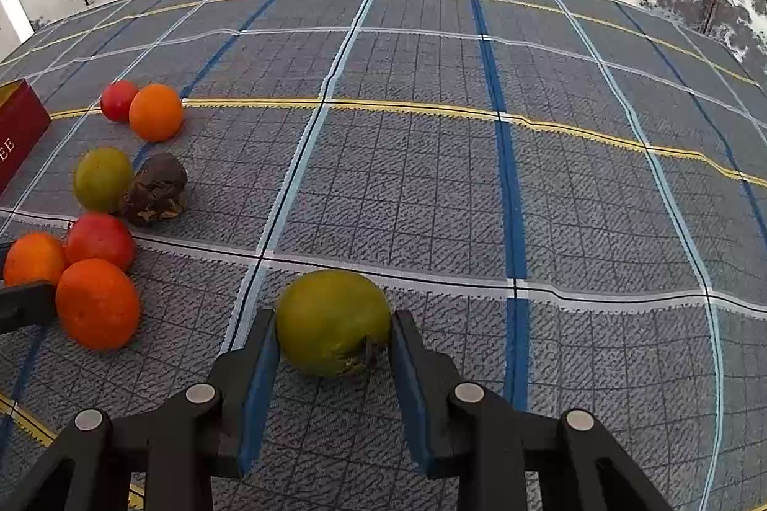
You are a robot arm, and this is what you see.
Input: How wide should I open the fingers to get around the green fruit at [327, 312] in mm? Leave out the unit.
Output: 35
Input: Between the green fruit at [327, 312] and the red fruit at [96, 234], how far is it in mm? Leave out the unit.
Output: 112
